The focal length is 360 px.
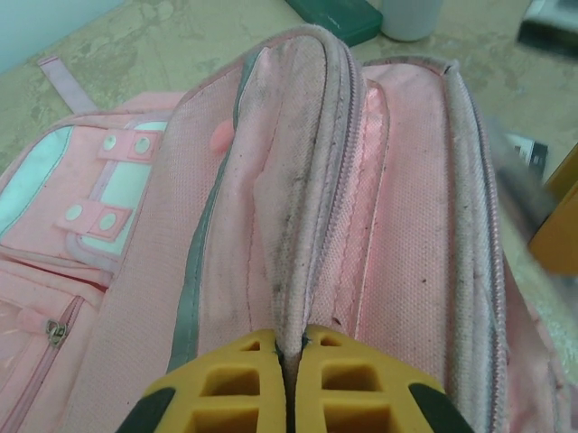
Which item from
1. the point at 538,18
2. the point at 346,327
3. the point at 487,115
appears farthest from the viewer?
the point at 487,115

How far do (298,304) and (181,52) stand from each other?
0.457m

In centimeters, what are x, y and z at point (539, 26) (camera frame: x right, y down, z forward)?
(10.0, -7.5, 13.8)

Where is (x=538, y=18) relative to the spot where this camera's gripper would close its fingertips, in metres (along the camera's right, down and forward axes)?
(0.096, -0.112, 0.043)

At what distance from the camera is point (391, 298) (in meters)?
0.100

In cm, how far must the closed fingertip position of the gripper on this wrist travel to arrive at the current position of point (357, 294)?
2.4

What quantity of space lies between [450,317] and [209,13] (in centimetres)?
52.7

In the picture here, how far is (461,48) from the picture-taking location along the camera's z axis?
44.3cm

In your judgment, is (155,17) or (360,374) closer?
(360,374)

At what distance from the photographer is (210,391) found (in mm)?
67

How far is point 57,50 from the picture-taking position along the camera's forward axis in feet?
1.516

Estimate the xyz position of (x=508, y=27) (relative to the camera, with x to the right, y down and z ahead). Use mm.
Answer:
(291, -248, 459)

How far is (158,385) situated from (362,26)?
0.466m

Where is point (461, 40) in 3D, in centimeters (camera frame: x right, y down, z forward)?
(22.5, -22.7, 45.1)

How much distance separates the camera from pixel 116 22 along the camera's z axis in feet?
1.598

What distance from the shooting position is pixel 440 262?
0.098m

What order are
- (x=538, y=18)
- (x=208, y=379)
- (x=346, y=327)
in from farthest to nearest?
(x=538, y=18), (x=346, y=327), (x=208, y=379)

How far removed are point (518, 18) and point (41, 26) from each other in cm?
63.7

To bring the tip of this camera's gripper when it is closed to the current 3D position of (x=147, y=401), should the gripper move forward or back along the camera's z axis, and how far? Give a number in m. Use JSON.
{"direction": "back", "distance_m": 0.033}

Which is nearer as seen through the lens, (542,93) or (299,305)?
(299,305)

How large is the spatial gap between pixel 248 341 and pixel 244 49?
0.445 metres

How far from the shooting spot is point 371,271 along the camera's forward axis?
0.347 ft

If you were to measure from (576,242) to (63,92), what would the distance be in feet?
1.652

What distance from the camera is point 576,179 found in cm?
11.4

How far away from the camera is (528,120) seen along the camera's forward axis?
385 millimetres

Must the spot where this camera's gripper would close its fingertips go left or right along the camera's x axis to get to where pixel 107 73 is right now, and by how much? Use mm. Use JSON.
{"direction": "left", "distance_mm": 224}

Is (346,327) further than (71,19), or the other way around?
(71,19)
